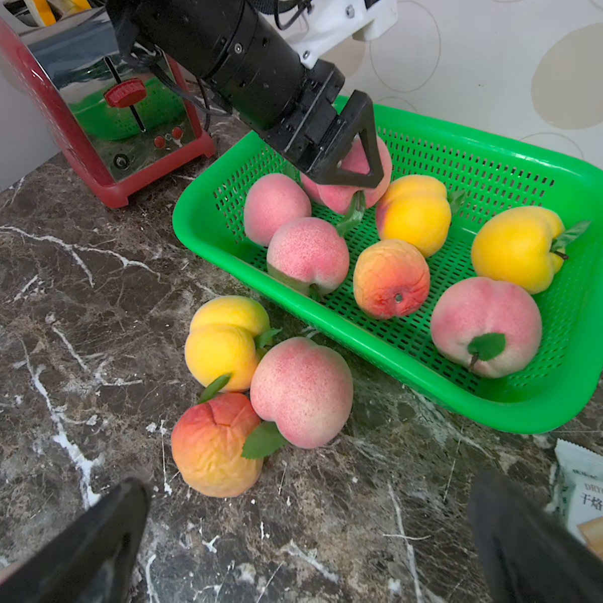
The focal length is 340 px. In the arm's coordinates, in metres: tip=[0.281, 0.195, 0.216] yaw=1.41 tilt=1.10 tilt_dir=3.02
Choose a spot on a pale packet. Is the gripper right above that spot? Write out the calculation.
Pale packet: pixel (593, 480)
Going straight down, the gripper lands at: (336, 537)
Gap right in the picture ≈ 0.193 m
Gap up in the picture ≈ 0.032 m
Picture right, in the arm's axes = (cos(yaw), sin(yaw)) = (cos(1.41), sin(1.41)) = (0.160, 0.987)
Picture up, in the arm's axes = (-sin(yaw), cos(yaw)) = (-0.987, 0.160)
Move = gap right × picture right + gap up × picture up = 0.193 × (0.160, 0.987) + 0.032 × (-0.987, 0.160) = (-0.001, 0.196) m
New position = tip + move = (0.281, 0.195) + (-0.001, 0.196) = (0.280, 0.391) m
Length of the move = √((-0.001)² + 0.196²) = 0.196 m
Lined up (within 0.02 m)? 0.196 ≥ 0.02, so no
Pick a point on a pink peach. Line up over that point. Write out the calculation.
Pink peach: pixel (302, 388)
Going straight down, the gripper lands at: (336, 537)
Gap right in the picture ≈ -0.020 m
Gap up in the picture ≈ 0.082 m
Picture right, in the arm's axes = (cos(yaw), sin(yaw)) = (cos(1.41), sin(1.41)) = (0.160, 0.987)
Picture up, in the arm's axes = (-sin(yaw), cos(yaw)) = (-0.987, 0.160)
Move = gap right × picture right + gap up × picture up = -0.020 × (0.160, 0.987) + 0.082 × (-0.987, 0.160) = (-0.084, -0.007) m
New position = tip + move = (0.281, 0.195) + (-0.084, -0.007) = (0.197, 0.188) m
Length of the move = √((-0.084)² + (-0.007)²) = 0.084 m
Already lined up (within 0.02 m)? 0.084 ≥ 0.02, so no
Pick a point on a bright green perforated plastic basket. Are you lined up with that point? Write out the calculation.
Bright green perforated plastic basket: pixel (506, 172)
Going straight down, the gripper lands at: (336, 537)
Gap right in the picture ≈ 0.187 m
Gap up in the picture ≈ 0.286 m
Picture right, in the arm's axes = (cos(yaw), sin(yaw)) = (cos(1.41), sin(1.41)) = (0.160, 0.987)
Picture up, in the arm's axes = (-sin(yaw), cos(yaw)) = (-0.987, 0.160)
Move = gap right × picture right + gap up × picture up = 0.187 × (0.160, 0.987) + 0.286 × (-0.987, 0.160) = (-0.252, 0.230) m
New position = tip + move = (0.281, 0.195) + (-0.252, 0.230) = (0.029, 0.425) m
Length of the move = √((-0.252)² + 0.230²) = 0.341 m
Lined up (within 0.02 m)? 0.341 ≥ 0.02, so no
